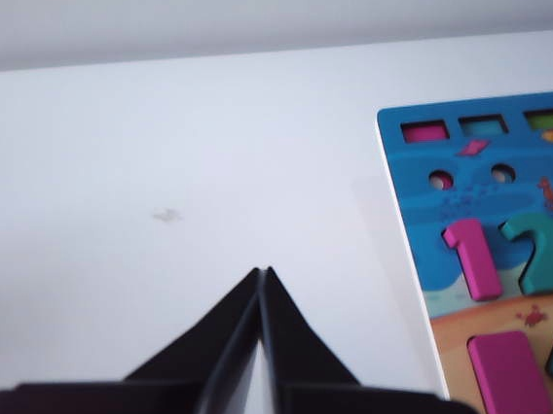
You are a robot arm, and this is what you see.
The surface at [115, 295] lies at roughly 0.27 m from the camera.
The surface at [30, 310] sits 0.26 m from the camera.
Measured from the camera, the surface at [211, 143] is 0.38 m away.
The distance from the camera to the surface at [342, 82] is 0.45 m.
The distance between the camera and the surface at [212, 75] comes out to 0.48 m.
